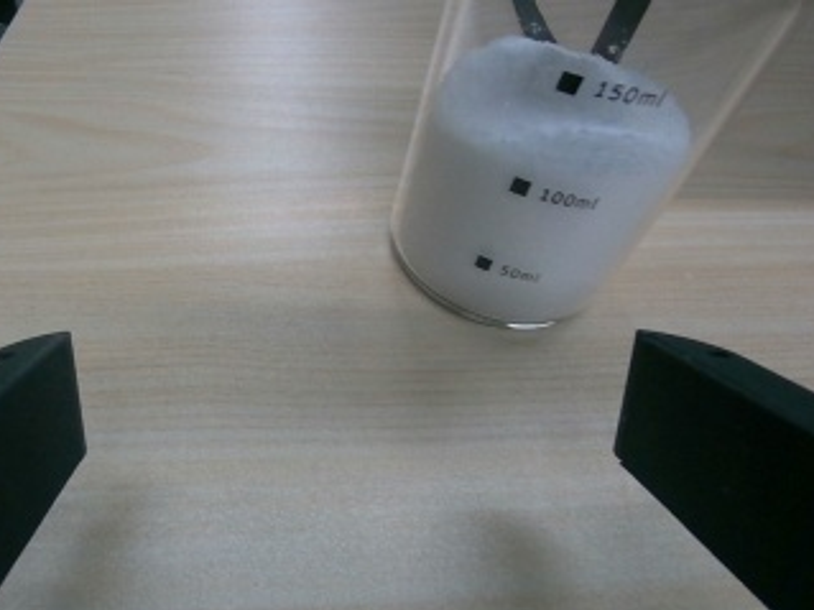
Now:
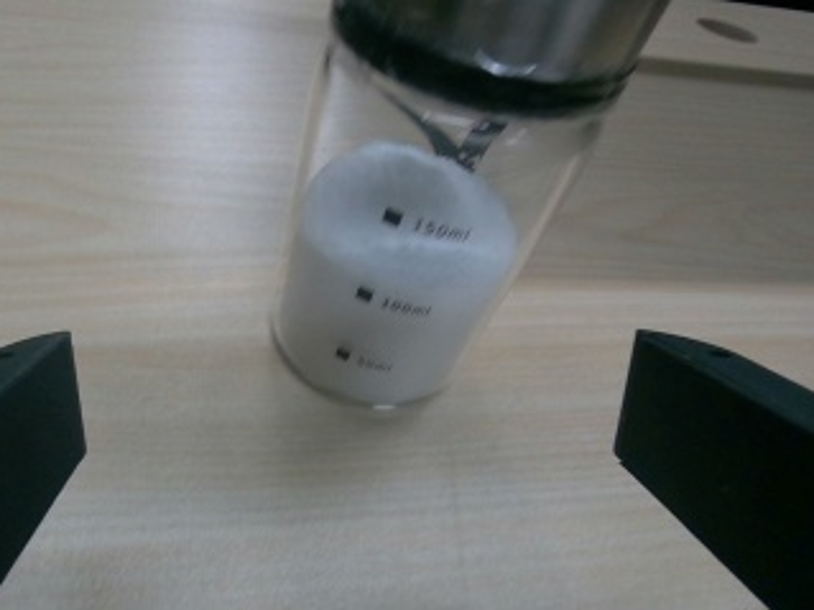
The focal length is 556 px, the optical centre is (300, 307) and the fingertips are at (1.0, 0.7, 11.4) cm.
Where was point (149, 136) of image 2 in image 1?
[245, 64]
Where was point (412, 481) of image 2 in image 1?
[541, 403]
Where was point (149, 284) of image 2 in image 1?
[259, 205]
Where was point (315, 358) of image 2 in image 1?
[448, 270]
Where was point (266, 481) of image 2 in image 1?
[391, 399]
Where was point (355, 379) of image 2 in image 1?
[496, 291]
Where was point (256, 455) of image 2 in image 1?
[382, 373]
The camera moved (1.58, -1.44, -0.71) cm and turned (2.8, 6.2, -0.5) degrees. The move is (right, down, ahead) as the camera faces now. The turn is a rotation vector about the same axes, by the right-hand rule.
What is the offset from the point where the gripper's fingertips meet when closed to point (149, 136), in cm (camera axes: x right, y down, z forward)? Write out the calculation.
In image 1: (245, 64)
Lens distortion: small
With the camera's turn undone = (245, 64) rotated by (-2.8, -6.2, 0.5) degrees = (187, 91)
Disparity in y = 91 - 136 = -45 px
Pixels from centre = 91 - 307 = -216 px
Depth = (focal length × move down - pixels from centre × move ahead) / disparity = (556 × (-1.44) - (-216) × (-0.71)) / (-45) = (-800.64 - 153.36) / (-45) = -954 / (-45) = 21.2 cm
Right of the camera = (x - centre x) × depth / focal length = (149 - 300) × 21.2 / 556 = -5.8 cm
Down from the camera = (y - centre y) × depth / focal length = (136 - 307) × 21.2 / 556 = -6.5 cm
Offset = (right, down, depth) - fingertips = (-5.8, -6.5, 21.2) - (1.0, 0.7, 11.4) = (-6.8, -7.2, 9.8) cm
Is that point where the fingertips would close? no
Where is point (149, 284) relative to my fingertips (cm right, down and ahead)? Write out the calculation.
In image 1: (259, 205)
Lens distortion: small
With the camera's turn undone = (259, 205) rotated by (-2.8, -6.2, 0.5) degrees = (199, 231)
Disparity in y = 231 - 284 = -53 px
Pixels from centre = 231 - 307 = -76 px
Depth = (focal length × move down - pixels from centre × move ahead) / disparity = (556 × (-1.44) - (-76) × (-0.71)) / (-53) = (-800.64 - 53.96) / (-53) = -854.6 / (-53) = 16.1 cm
Right of the camera = (x - centre x) × depth / focal length = (149 - 300) × 16.1 / 556 = -4.4 cm
Down from the camera = (y - centre y) × depth / focal length = (284 - 307) × 16.1 / 556 = -0.7 cm
Offset = (right, down, depth) - fingertips = (-4.4, -0.7, 16.1) - (1.0, 0.7, 11.4) = (-5.4, -1.4, 4.7) cm
Is that point where the fingertips would close? no
